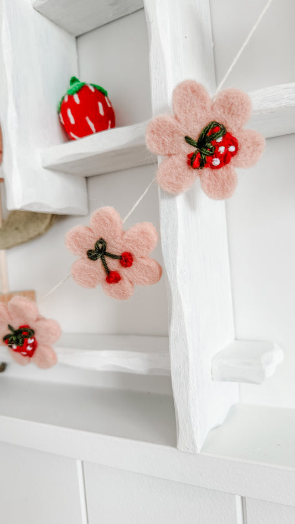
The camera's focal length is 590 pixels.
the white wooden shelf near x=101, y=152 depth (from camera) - 0.420 m.
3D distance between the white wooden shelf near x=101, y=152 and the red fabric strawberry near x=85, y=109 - 0.054 m.
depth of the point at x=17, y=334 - 0.446 m.
